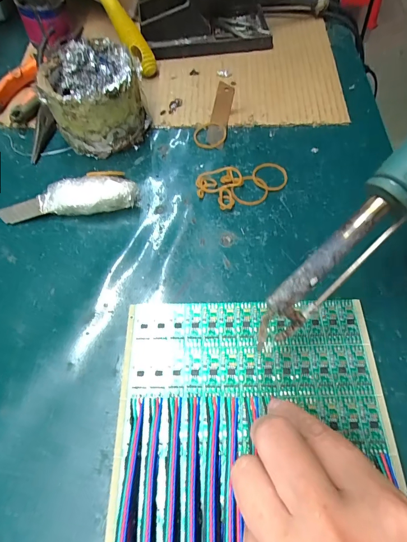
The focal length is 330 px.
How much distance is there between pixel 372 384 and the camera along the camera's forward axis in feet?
0.691

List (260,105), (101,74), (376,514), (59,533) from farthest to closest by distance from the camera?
(260,105) > (101,74) > (59,533) > (376,514)

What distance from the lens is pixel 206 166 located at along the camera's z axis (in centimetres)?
30.5

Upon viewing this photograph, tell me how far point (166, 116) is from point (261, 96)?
99 mm

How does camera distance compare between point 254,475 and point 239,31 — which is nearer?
point 254,475

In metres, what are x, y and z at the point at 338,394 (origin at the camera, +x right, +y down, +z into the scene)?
(0.085, 0.078, 0.208)

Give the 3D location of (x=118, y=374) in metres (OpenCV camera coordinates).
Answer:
(-0.057, 0.069, 0.220)

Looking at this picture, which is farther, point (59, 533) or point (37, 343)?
point (37, 343)

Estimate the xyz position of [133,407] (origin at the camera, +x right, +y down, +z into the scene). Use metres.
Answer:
(-0.045, 0.087, 0.210)

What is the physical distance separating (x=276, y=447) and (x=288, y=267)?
0.463ft

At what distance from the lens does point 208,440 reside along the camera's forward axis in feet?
0.654

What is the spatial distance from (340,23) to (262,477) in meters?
0.491

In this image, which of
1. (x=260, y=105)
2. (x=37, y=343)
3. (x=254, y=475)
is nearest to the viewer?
(x=254, y=475)

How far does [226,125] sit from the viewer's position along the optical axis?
32.2 centimetres

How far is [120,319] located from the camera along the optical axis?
239 millimetres

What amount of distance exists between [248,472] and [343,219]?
0.207 meters

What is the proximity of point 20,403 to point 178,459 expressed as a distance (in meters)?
0.108

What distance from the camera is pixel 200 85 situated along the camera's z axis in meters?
0.350

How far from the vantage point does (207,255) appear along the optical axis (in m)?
0.262

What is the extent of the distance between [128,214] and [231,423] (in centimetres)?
18.4

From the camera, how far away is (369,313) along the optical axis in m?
0.233

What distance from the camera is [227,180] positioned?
0.954 ft

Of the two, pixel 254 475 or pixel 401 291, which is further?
pixel 401 291
